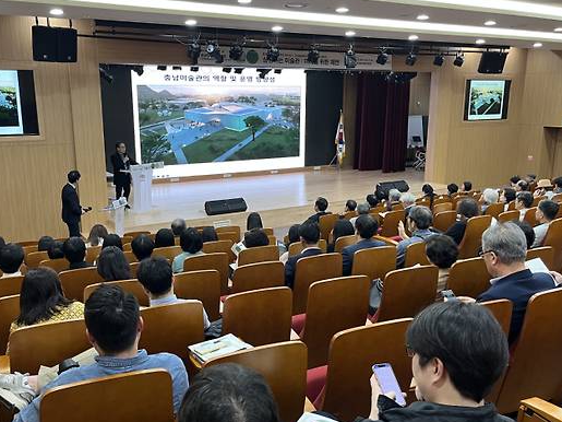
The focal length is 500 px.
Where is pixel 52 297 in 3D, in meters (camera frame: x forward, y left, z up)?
(2.69, 1.26, -0.48)

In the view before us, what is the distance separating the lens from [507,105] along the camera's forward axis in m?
14.6

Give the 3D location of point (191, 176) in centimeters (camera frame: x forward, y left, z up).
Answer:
(1425, 259, 99)

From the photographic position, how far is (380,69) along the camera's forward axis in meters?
12.0

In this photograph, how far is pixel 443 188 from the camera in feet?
43.9

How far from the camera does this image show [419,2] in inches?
271

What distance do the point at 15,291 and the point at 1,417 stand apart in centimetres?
148

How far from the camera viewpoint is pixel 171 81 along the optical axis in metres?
13.7

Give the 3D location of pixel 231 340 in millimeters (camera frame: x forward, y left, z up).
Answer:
(2414, 242, -634)

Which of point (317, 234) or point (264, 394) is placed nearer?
point (264, 394)

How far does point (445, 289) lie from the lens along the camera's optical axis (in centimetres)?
353

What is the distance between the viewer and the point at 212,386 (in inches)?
41.1

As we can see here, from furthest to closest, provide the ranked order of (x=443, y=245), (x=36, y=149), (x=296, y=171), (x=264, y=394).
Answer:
1. (x=296, y=171)
2. (x=36, y=149)
3. (x=443, y=245)
4. (x=264, y=394)

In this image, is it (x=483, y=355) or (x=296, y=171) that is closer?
(x=483, y=355)

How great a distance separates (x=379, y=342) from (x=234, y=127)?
13325 mm

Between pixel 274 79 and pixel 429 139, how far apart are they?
498 centimetres

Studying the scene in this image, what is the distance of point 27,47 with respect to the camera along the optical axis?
27.4ft

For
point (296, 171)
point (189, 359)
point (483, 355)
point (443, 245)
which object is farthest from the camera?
point (296, 171)

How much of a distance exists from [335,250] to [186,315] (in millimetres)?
2719

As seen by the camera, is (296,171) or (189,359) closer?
(189,359)

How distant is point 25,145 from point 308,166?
9557 mm

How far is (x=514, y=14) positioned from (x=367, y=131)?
8832mm

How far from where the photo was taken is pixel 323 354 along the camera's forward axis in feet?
10.8
